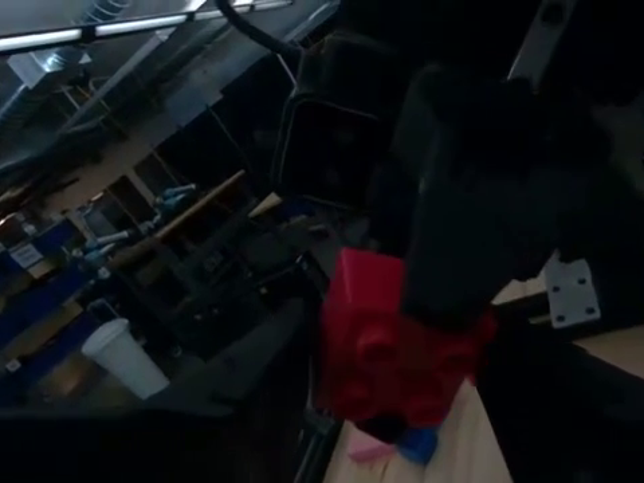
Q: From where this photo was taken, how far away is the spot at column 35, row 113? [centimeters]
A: Approximately 466 cm.
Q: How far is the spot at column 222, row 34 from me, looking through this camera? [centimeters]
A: Approximately 443 cm.
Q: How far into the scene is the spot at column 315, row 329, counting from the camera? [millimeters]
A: Approximately 98 mm.
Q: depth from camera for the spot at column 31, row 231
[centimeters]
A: Approximately 414 cm.
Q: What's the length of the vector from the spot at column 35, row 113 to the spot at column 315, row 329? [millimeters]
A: Approximately 5566 mm.
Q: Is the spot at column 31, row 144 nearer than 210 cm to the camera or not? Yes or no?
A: No.
